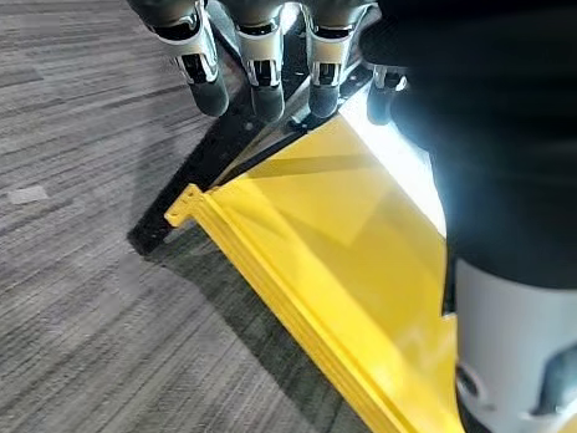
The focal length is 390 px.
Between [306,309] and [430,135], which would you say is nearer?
[430,135]

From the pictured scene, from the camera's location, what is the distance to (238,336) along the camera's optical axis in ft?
2.07

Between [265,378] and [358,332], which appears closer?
[358,332]

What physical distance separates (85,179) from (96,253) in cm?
13.0

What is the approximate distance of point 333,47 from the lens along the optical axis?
0.15m

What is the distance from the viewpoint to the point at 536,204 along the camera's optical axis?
53mm

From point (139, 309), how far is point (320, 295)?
0.27 m

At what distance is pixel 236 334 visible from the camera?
631 mm

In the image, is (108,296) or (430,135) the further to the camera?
(108,296)

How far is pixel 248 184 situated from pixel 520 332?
0.47 metres

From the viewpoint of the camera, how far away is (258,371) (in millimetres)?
621

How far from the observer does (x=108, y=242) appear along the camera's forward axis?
23.08 inches

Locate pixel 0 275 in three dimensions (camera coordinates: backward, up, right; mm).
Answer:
(-487, -74, -361)

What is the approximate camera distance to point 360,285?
0.55 meters

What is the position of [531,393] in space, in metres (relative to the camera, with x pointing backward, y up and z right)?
(-0.068, -0.031, 0.042)

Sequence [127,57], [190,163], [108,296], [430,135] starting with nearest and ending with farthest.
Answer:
1. [430,135]
2. [190,163]
3. [108,296]
4. [127,57]

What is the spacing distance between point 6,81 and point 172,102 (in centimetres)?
28.7

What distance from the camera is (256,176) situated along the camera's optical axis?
21.14 inches

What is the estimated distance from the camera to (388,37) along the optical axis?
0.198 ft

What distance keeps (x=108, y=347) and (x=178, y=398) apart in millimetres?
117

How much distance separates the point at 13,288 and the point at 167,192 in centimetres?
22.7

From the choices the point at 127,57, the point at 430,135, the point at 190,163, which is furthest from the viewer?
the point at 127,57

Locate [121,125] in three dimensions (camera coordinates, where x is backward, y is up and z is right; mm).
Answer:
(-714, 169, -308)
